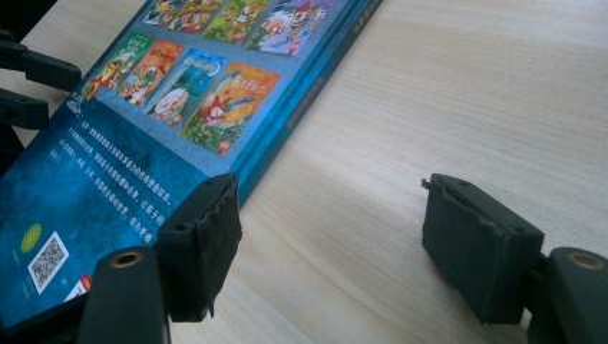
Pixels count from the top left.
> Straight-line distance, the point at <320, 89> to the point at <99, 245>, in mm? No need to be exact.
140 millimeters
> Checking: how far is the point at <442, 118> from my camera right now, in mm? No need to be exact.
124 millimeters
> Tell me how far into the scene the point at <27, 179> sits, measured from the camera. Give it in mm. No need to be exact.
221 millimeters
